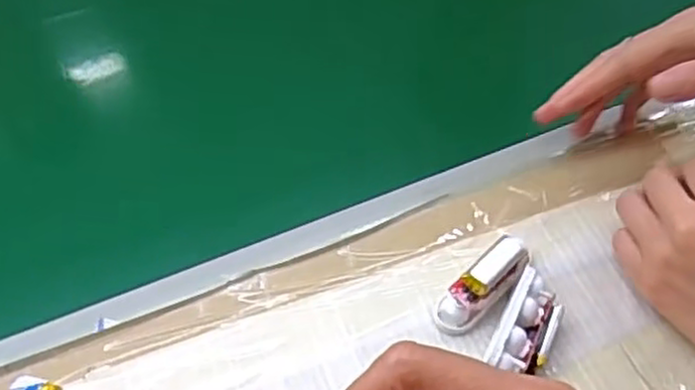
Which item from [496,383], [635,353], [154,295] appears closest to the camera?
[496,383]

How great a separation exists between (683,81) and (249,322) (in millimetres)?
243

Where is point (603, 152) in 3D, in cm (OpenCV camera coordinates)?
(15.2, -2.5, 43.2)

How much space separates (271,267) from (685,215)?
20.8 cm

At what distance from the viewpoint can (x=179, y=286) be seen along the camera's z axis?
38.8 cm

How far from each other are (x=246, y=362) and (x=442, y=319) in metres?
0.098

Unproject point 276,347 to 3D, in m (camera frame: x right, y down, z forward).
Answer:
(-0.035, 0.076, 0.362)

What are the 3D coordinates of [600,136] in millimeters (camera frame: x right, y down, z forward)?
(150, -35, 434)

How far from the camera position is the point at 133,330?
1.219ft

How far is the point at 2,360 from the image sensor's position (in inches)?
14.36

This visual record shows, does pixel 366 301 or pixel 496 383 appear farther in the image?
pixel 366 301

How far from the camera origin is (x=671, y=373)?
33.9 cm

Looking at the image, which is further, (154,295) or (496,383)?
(154,295)

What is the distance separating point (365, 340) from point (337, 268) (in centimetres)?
4.6

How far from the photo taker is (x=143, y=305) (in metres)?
0.380

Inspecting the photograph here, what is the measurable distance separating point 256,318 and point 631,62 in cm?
23.4

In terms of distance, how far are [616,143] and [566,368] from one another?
15.6 cm

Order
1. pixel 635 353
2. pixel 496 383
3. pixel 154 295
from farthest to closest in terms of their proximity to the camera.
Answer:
pixel 154 295
pixel 635 353
pixel 496 383

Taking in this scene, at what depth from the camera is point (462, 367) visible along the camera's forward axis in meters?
0.218

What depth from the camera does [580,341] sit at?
35.2 centimetres

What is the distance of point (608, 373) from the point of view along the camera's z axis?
342 mm

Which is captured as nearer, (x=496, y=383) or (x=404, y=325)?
(x=496, y=383)

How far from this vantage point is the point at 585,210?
0.399m
